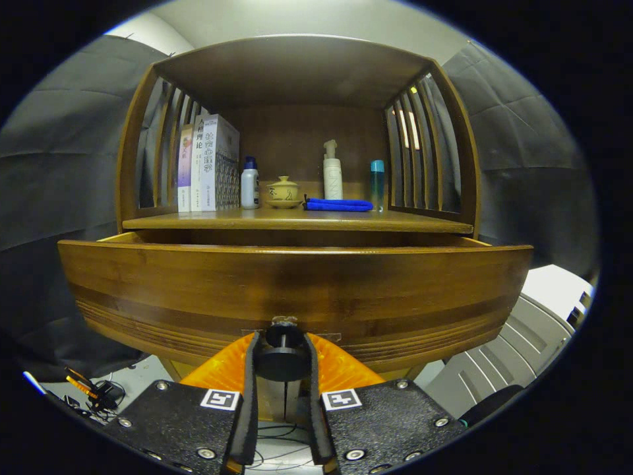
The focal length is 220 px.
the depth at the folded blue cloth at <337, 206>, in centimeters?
42.7
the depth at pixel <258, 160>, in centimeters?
55.2
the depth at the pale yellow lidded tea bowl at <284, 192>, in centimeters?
46.0
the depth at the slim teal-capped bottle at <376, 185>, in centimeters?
49.8
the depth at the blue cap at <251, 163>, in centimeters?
44.4
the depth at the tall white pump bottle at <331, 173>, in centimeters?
49.4
